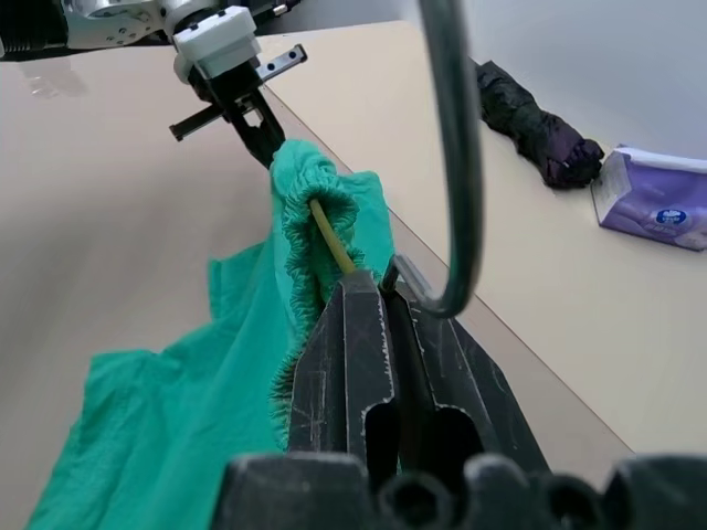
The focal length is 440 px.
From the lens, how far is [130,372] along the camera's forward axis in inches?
11.46

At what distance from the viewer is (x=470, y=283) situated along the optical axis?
0.209 feet

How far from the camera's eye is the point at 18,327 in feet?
1.025

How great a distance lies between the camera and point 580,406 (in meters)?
0.340

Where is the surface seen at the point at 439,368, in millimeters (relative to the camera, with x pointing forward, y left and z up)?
(64, -13, -16)

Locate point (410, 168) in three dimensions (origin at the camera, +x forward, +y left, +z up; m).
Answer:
(0.537, -0.074, 0.111)

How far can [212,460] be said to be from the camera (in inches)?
10.00

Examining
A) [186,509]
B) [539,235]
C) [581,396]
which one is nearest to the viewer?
[186,509]

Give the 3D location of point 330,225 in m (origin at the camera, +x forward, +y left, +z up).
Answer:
(0.124, 0.005, 0.009)

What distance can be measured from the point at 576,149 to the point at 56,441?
572 mm

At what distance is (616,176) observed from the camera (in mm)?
501

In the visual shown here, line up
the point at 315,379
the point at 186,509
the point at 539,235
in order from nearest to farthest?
the point at 315,379 → the point at 186,509 → the point at 539,235

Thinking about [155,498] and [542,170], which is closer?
[155,498]

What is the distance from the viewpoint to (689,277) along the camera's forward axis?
465 mm

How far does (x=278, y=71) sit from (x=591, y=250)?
0.375 meters

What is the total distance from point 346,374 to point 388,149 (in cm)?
52.1

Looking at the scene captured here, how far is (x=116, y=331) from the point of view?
0.321 m

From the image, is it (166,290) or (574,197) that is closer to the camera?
(166,290)

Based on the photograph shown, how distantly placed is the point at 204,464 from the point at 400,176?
1.232 feet

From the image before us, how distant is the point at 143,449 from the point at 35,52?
27.7 cm

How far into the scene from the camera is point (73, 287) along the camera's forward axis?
34.1 cm

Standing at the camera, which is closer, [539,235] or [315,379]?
[315,379]

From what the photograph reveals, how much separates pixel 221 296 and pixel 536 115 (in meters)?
0.470
